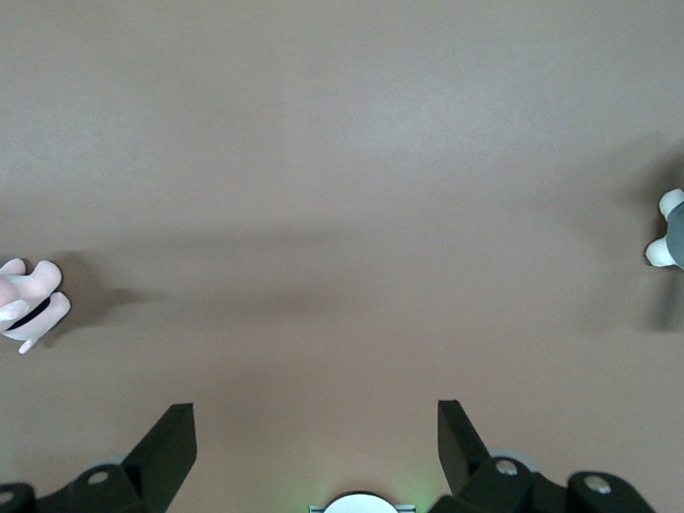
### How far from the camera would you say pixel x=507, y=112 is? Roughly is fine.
57 cm

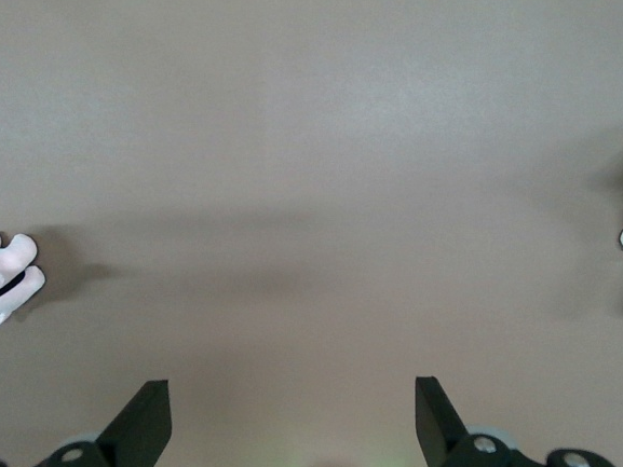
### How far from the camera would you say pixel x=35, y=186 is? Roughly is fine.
64 cm

